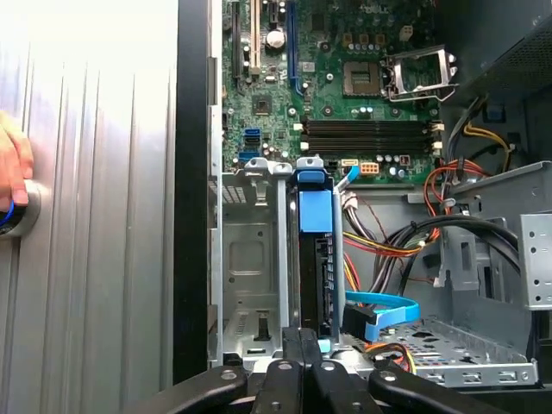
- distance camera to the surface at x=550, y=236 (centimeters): 21.6
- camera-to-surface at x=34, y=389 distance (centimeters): 34.1
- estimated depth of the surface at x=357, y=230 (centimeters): 34.2
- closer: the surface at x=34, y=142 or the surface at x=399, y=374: surface at x=399, y=374
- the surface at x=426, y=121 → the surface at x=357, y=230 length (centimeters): 14.1
